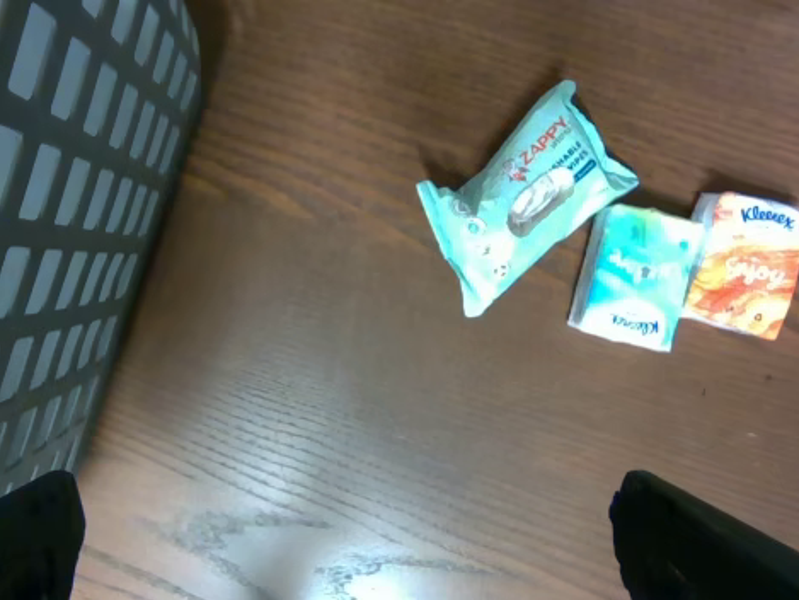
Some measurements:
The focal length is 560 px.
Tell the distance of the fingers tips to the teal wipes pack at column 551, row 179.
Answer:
Approximately 25.2 centimeters.
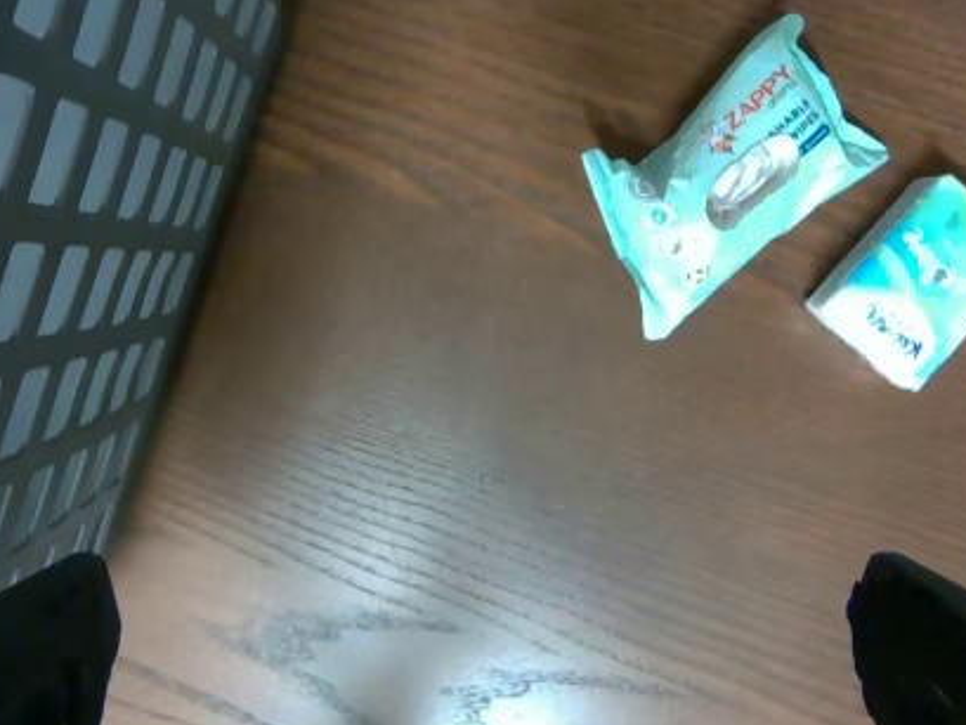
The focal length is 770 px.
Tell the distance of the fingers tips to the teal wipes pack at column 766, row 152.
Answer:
Approximately 25.2 centimeters.
